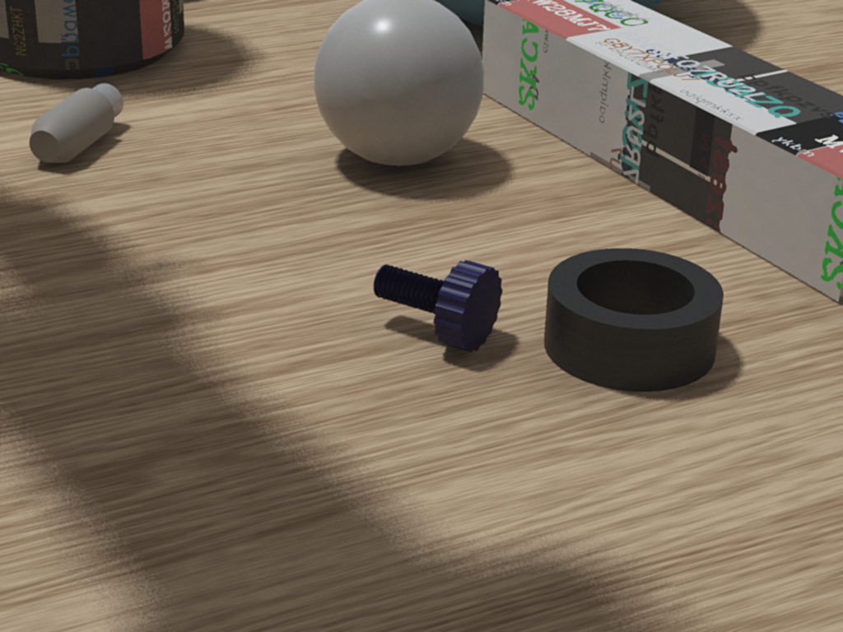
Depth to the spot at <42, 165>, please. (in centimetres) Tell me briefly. Roughly 53.0 cm.
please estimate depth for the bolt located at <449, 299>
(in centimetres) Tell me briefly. Approximately 41.4 cm.
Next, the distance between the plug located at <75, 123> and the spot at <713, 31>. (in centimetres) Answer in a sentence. The distance is about 29.3 cm.
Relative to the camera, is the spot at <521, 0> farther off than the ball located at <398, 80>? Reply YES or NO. YES.
